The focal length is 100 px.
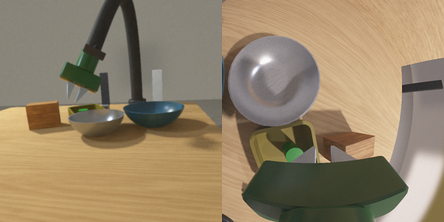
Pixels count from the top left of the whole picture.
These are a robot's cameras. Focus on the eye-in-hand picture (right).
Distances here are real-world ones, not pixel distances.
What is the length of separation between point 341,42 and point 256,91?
29.9 cm

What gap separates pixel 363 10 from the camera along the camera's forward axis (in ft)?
1.244

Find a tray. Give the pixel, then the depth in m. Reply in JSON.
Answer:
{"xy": [279, 138], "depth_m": 0.190}

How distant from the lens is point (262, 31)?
0.158 metres

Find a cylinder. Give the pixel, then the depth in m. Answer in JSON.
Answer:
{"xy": [291, 151], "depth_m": 0.163}

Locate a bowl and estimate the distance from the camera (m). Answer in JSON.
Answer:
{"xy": [274, 81], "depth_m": 0.184}

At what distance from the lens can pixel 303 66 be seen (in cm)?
19.7

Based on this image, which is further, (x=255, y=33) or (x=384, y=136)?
(x=384, y=136)

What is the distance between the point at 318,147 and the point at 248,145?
0.534 feet

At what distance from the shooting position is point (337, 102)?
28.0 centimetres

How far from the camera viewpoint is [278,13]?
17.4 centimetres

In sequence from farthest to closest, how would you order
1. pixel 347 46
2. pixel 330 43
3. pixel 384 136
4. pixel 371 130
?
1. pixel 384 136
2. pixel 371 130
3. pixel 347 46
4. pixel 330 43

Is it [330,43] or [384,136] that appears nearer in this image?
[330,43]

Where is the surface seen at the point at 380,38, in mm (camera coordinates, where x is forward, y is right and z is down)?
(493, 304, -438)

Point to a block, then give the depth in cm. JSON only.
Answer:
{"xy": [350, 145], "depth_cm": 19.3}

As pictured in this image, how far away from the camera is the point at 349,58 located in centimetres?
31.5

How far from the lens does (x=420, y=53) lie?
0.479m

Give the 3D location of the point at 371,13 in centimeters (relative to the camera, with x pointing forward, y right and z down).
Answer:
(38.6, 23.9, -54.3)

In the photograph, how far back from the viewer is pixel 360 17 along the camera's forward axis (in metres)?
0.396

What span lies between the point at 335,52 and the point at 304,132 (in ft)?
0.794

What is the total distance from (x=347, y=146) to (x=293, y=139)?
114 mm
